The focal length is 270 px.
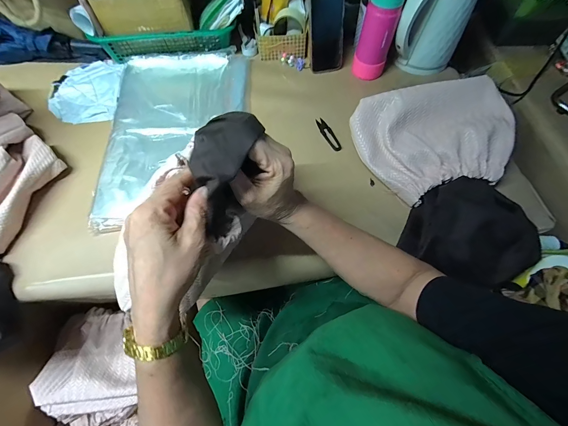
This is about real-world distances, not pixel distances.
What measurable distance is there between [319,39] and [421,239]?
506 millimetres

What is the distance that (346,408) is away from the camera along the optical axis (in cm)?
18.7

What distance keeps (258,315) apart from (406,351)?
1.149 ft

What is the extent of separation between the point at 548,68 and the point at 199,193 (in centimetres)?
102.1

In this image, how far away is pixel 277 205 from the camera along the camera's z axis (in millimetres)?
294

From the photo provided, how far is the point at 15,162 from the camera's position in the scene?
491 mm

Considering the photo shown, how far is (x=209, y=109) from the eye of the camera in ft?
2.02

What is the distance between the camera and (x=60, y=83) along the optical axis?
2.199 ft

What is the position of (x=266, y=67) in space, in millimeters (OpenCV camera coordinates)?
(-44, -368, 693)

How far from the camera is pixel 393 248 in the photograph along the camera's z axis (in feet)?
1.20

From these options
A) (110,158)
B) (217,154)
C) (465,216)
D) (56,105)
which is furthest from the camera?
(56,105)

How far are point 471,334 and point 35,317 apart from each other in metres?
0.93

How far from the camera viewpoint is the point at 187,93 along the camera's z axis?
63.2cm

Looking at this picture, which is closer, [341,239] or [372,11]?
[341,239]

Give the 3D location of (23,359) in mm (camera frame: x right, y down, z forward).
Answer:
(-607, 340, 639)

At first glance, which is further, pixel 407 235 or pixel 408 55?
pixel 408 55

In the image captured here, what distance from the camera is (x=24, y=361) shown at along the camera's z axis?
0.64 meters

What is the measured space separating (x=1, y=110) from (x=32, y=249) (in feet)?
1.07

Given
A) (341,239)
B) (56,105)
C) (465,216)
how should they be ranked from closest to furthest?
(341,239), (465,216), (56,105)

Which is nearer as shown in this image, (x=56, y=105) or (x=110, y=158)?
(x=110, y=158)

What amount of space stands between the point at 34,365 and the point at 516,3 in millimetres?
1489

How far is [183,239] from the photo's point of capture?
0.23 metres

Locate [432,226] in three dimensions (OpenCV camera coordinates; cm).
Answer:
(26.6, 2.4, 49.2)
